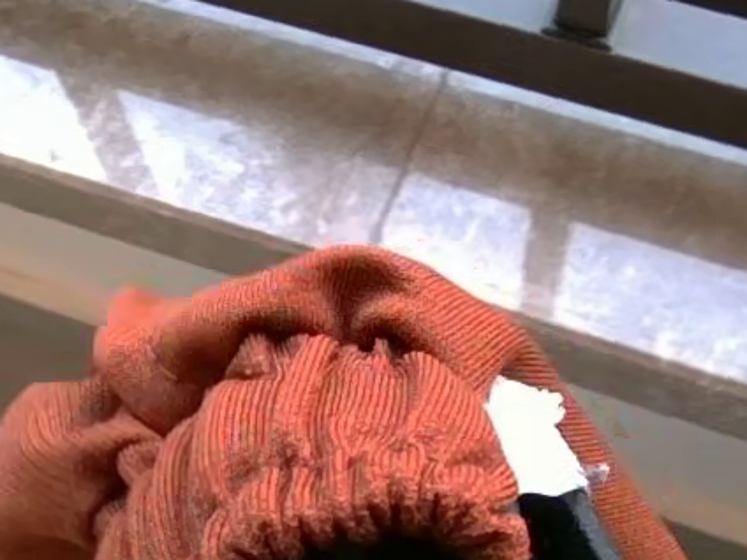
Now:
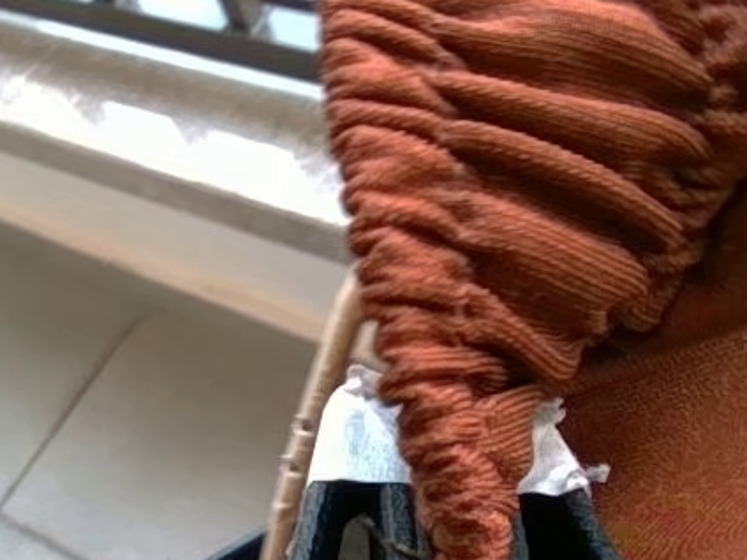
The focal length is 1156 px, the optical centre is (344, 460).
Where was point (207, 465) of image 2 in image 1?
out of view
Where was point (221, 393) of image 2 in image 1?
out of view
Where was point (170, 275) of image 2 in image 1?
out of view
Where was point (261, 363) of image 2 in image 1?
out of view
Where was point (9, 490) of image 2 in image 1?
out of view
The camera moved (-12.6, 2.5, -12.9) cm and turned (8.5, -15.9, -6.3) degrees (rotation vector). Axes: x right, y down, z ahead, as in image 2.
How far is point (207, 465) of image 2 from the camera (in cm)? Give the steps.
Match in image 1: out of view, so can't triangulate
Depth by eye ≈ 102.1 cm
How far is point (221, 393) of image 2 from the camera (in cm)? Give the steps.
Match in image 1: out of view, so can't triangulate
Depth by eye ≈ 105.2 cm
